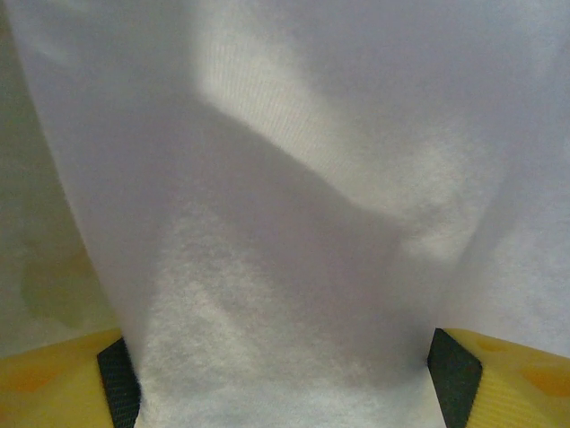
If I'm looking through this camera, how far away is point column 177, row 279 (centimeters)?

8.6 cm

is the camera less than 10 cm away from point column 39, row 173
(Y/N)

Y

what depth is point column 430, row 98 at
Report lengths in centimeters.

9.2 cm

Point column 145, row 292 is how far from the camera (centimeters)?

8.6 cm

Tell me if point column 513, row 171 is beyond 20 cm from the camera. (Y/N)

N

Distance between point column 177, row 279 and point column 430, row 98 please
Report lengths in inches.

3.1 in

